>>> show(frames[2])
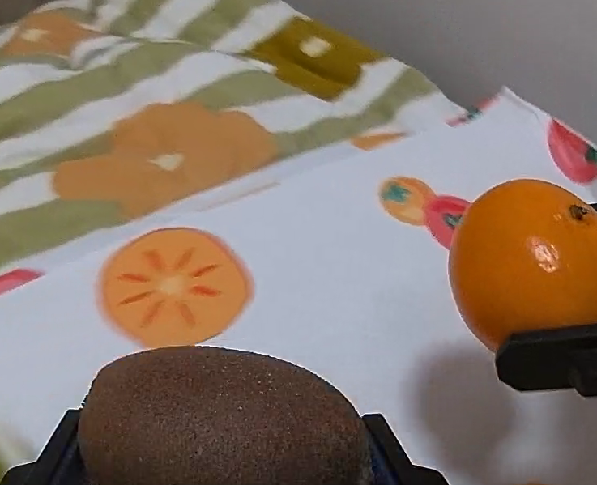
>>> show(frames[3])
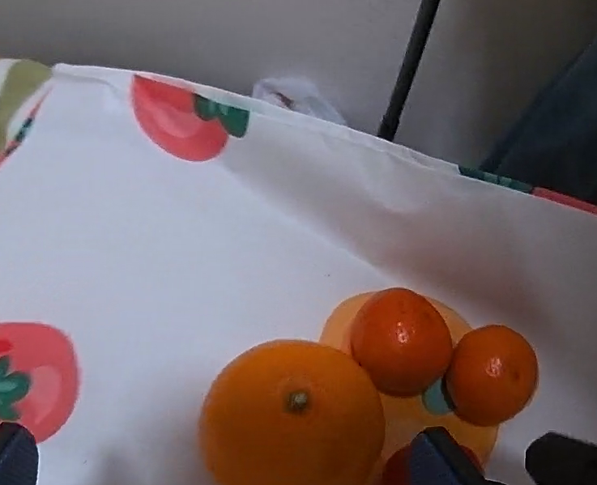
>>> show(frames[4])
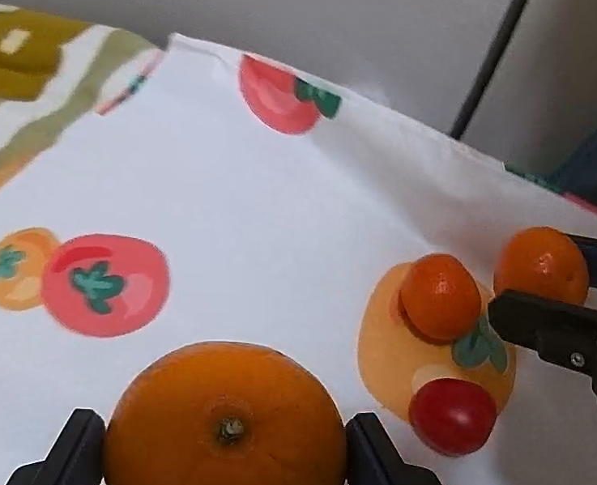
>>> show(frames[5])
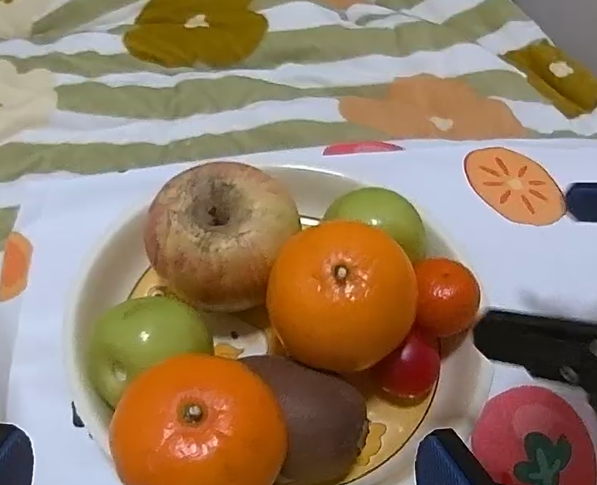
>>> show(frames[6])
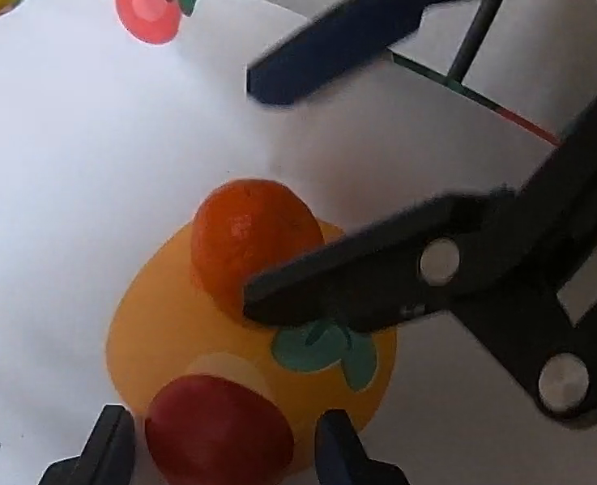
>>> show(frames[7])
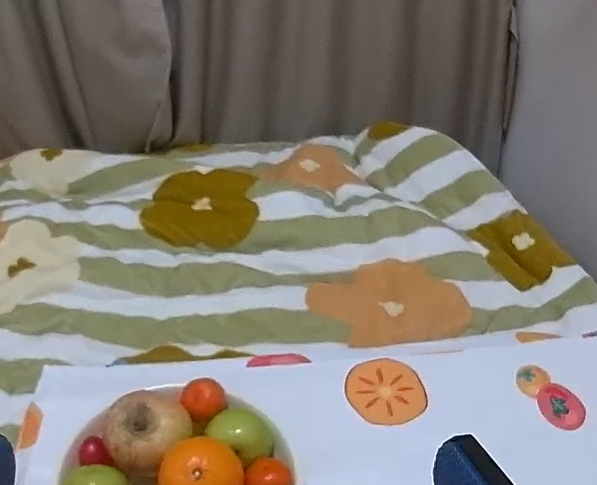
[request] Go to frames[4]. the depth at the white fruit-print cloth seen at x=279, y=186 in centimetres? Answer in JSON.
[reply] {"result_cm": 26.8}
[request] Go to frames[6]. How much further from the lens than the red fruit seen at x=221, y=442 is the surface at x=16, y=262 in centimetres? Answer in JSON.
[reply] {"result_cm": 4.1}
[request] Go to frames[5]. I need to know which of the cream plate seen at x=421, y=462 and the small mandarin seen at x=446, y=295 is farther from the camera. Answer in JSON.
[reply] {"result": "small mandarin"}
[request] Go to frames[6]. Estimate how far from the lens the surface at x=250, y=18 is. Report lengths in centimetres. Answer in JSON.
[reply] {"result_cm": 16.7}
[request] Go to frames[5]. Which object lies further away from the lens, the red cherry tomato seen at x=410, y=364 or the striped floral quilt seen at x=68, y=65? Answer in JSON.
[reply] {"result": "striped floral quilt"}
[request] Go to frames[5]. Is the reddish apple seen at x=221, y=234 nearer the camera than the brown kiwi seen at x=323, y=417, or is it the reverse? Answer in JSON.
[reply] {"result": "brown kiwi"}
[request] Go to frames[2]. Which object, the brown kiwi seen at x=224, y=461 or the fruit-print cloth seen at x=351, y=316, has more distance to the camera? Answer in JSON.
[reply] {"result": "fruit-print cloth"}
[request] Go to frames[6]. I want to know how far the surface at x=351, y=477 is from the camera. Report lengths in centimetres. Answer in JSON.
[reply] {"result_cm": 8.4}
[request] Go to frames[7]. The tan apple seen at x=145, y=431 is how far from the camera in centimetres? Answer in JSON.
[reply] {"result_cm": 34.1}
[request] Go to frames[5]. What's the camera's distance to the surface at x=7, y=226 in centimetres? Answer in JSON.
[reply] {"result_cm": 53.4}
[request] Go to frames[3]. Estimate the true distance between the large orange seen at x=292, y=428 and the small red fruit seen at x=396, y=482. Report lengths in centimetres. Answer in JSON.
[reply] {"result_cm": 4.9}
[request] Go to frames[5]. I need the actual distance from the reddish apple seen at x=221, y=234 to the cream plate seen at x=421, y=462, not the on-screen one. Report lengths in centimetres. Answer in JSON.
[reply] {"result_cm": 12.8}
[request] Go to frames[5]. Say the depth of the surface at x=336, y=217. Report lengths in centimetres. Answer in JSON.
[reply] {"result_cm": 23.3}
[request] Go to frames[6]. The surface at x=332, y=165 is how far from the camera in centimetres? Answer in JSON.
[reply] {"result_cm": 16.1}
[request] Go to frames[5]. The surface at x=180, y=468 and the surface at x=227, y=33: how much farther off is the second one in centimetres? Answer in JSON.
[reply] {"result_cm": 66.6}
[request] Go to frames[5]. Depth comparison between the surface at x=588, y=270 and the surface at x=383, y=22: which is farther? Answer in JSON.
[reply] {"result": "surface at x=383, y=22"}
